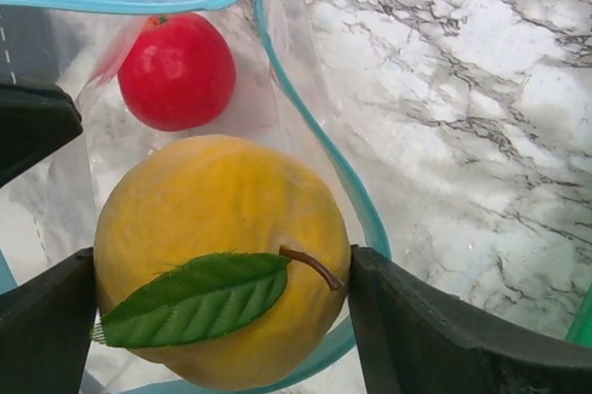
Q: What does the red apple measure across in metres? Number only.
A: 0.068
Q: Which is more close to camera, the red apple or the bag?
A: red apple
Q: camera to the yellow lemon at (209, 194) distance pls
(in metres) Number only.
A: 0.118
